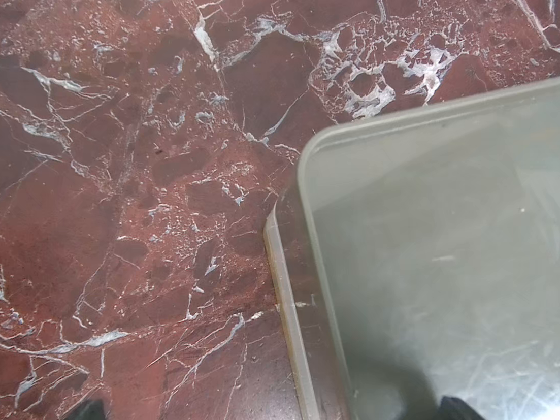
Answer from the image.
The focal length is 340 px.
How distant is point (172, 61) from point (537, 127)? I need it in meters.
0.292 metres
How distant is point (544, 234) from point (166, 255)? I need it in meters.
0.262 metres
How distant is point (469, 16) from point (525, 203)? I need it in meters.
0.316 metres
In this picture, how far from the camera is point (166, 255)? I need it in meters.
0.297 metres
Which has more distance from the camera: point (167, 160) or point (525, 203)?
point (167, 160)
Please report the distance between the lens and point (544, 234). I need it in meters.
0.116 metres
